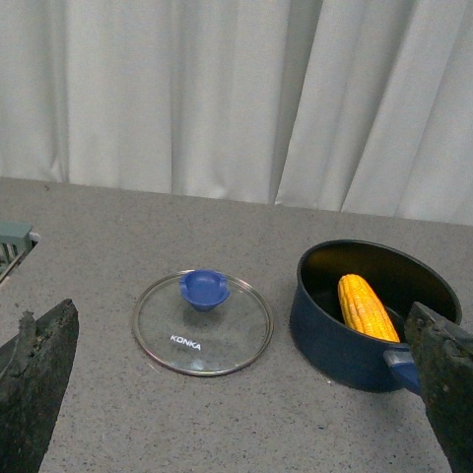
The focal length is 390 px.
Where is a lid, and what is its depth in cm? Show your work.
Pixel: (195, 339)
Endpoints: (137, 305), (268, 341)
Size in the image = √((268 - 137)² + (341 - 305)²) = 136 px
Actual size ≈ 16.6 cm
Distance = focal length × actual size / size in the image = 390 × 16.6 / 136 = 47.6 cm
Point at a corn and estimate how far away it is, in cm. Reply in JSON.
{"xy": [366, 315], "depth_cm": 41.7}
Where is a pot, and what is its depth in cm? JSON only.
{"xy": [362, 362], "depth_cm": 38.1}
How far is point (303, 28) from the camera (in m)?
0.586
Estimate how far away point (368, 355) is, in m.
0.372
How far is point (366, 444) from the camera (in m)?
0.360
